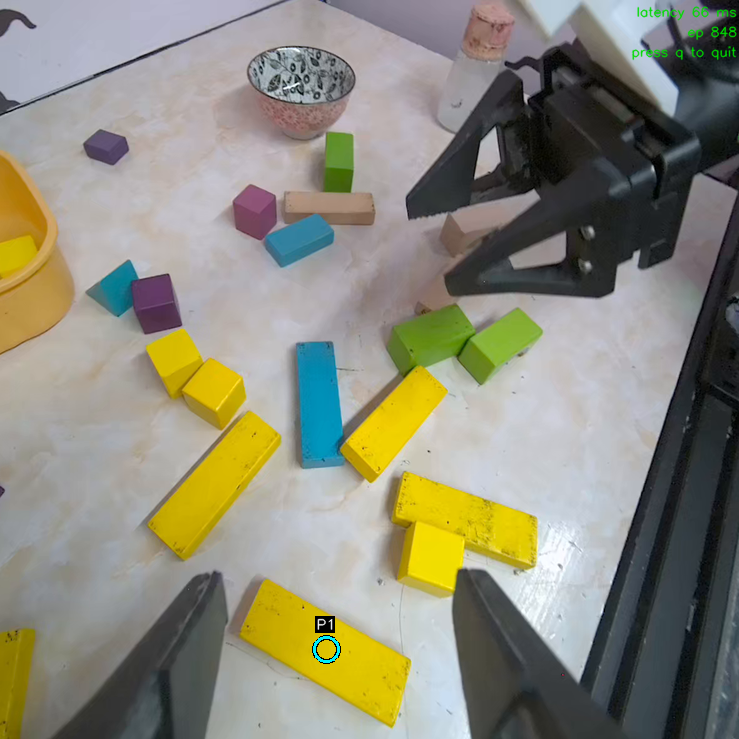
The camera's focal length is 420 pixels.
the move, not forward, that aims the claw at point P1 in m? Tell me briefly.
That's 0.00 m left and 0.14 m down.
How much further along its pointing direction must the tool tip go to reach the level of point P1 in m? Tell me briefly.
0.07 m ahead.
